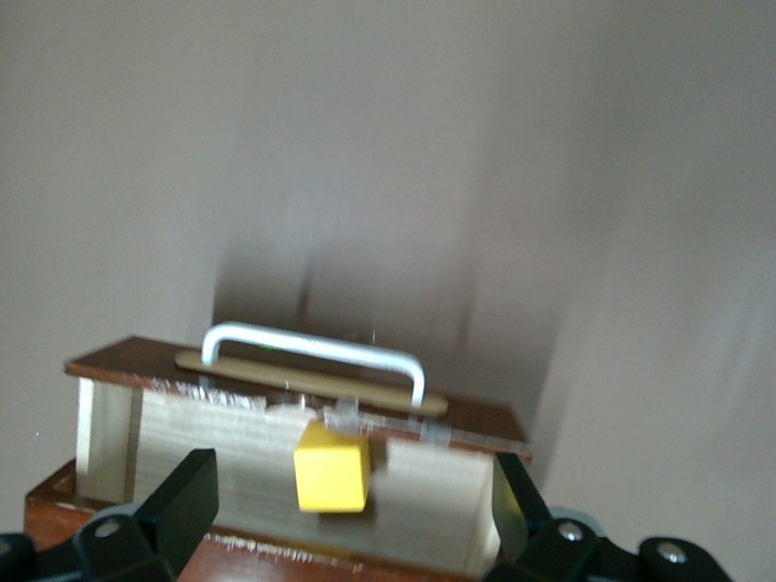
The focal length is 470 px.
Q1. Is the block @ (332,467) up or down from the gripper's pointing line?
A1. down

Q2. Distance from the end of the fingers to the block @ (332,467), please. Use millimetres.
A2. 194

